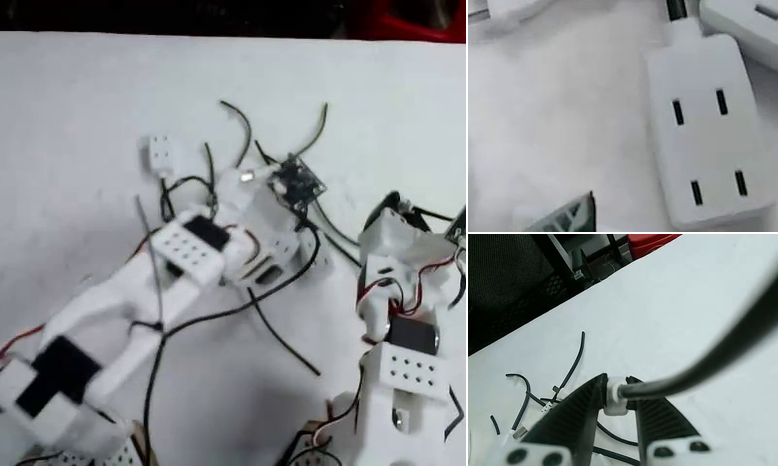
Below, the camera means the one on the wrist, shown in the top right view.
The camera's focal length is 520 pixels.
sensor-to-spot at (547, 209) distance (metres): 0.15
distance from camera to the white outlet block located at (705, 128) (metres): 0.14
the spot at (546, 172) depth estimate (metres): 0.15
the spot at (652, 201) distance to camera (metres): 0.14
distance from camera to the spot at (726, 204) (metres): 0.14
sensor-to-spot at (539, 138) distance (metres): 0.15
